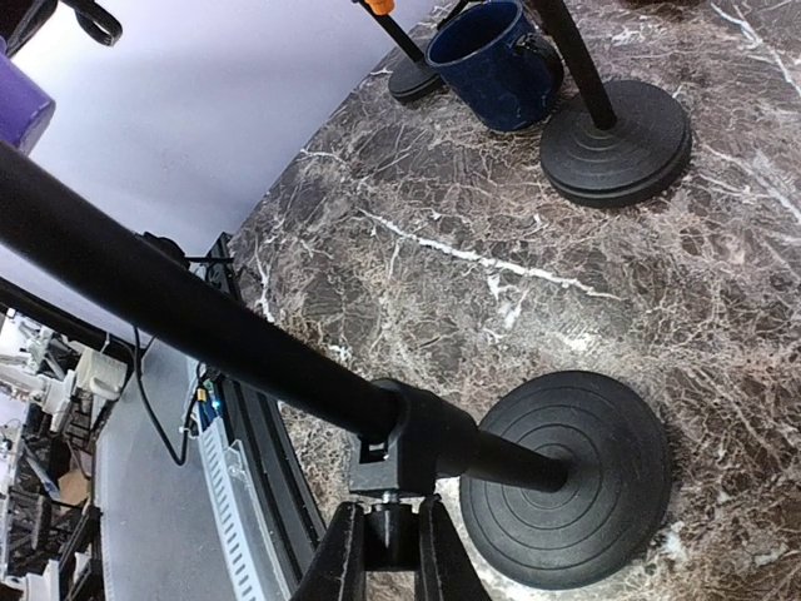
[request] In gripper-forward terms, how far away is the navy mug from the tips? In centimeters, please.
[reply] Roughly 25.0 cm
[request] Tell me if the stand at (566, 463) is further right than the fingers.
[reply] Yep
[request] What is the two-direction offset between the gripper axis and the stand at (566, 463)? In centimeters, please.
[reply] 8.3 cm to the right and 5.9 cm down
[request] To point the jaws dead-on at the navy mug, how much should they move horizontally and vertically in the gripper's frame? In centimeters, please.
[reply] 7.1 cm to the right and 13.0 cm up
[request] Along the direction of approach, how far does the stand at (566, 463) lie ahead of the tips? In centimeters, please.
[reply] Roughly 6.8 cm
